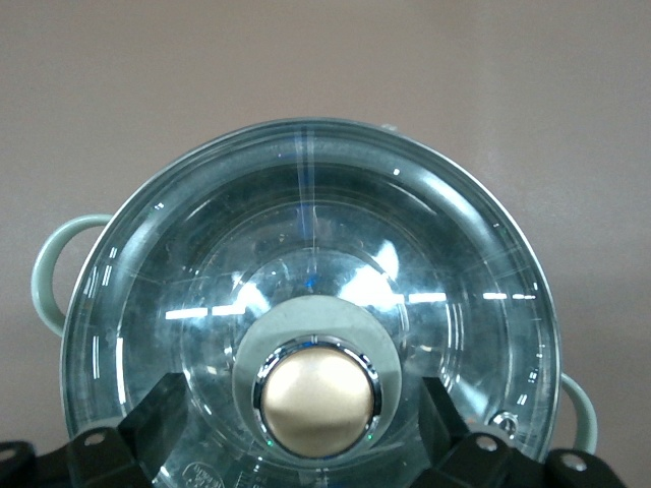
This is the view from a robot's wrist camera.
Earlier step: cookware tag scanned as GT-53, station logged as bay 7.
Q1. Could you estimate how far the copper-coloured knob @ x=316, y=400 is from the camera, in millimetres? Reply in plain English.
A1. The estimated depth of the copper-coloured knob @ x=316, y=400 from the camera is 126 millimetres.

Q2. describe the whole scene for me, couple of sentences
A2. A round cookware piece with a clear glass lid sits on a plain beige-brown surface, seen from above. The lid has a gold knob with a shiny silver ring and a pale green base, and pale green loop handles stick out on the left and right. Two black gripper fingers reach in from the bottom edge, and bright lights reflect off the glass.

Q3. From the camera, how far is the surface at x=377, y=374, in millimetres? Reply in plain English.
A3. From the viewpoint of this photo, the surface at x=377, y=374 is 137 millimetres away.

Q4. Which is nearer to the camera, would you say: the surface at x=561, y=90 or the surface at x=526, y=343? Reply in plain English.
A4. Looking at the surface at x=561, y=90 and the surface at x=526, y=343, what sits nearer the lens is the surface at x=526, y=343.

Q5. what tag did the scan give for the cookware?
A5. The cookware tag was scanned as GT-53.

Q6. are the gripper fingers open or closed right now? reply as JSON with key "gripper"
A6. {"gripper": "open"}

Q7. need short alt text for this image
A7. Black gripper fingers on either side of a gold knob on a glass lid, with pale green handles at the sides.

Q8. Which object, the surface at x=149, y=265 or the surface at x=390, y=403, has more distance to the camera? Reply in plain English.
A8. Of the surface at x=149, y=265 and the surface at x=390, y=403, the more remote from the camera is the surface at x=149, y=265.

